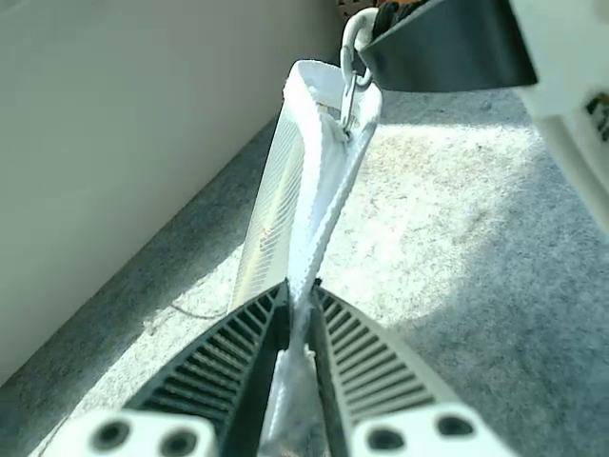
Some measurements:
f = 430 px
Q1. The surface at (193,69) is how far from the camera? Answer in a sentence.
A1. The distance from the camera to the surface at (193,69) is 51.3 cm.

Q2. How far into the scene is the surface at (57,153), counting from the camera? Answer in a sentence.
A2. The distance between the lens and the surface at (57,153) is 43.1 cm.

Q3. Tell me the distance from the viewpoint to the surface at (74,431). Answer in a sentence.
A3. The surface at (74,431) lies at roughly 7.3 cm from the camera.

